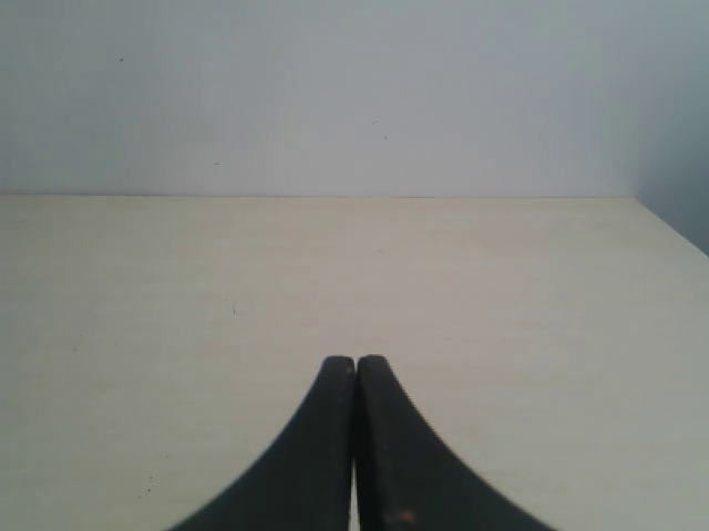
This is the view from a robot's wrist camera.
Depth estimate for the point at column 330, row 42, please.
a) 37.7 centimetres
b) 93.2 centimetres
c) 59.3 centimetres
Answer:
c
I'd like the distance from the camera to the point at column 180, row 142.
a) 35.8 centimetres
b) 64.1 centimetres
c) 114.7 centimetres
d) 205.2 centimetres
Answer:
b
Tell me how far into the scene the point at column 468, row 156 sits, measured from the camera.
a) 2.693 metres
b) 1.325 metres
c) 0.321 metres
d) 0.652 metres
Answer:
d
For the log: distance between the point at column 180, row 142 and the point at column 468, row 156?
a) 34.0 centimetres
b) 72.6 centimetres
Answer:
a
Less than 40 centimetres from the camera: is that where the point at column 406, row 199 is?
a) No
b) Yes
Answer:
a
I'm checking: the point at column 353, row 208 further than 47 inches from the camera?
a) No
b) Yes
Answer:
a
